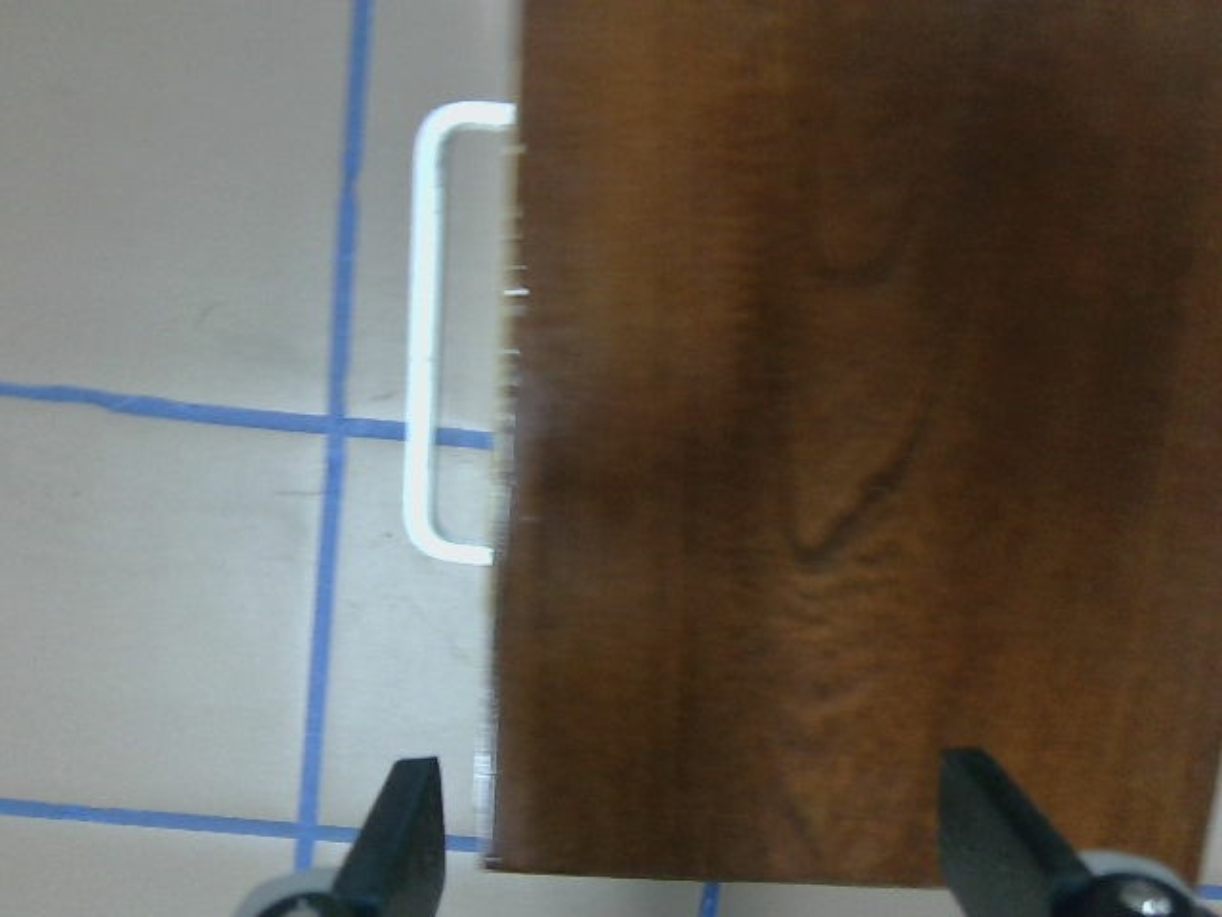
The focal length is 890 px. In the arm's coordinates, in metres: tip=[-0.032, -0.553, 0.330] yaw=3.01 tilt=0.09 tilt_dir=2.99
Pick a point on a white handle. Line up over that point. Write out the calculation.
White handle: pixel (461, 115)
Where the gripper would land: (623, 597)
Gap right in the picture: about -0.063 m
Gap up in the picture: about 0.203 m
Picture right, in the arm's axes = (cos(yaw), sin(yaw)) = (cos(3.01), sin(3.01)) = (-0.991, 0.131)
Picture up, in the arm's axes = (-sin(yaw), cos(yaw)) = (-0.131, -0.991)
Move = gap right * picture right + gap up * picture up = -0.063 * (-0.991, 0.131) + 0.203 * (-0.131, -0.991) = (0.036, -0.209) m
Target = tip + move = (-0.032, -0.553) + (0.036, -0.209) = (0.004, -0.762) m
Length of the move = sqrt(0.036^2 + (-0.209)^2) = 0.212 m
Already lined up (within 0.02 m)? 0.212 >= 0.02, so no
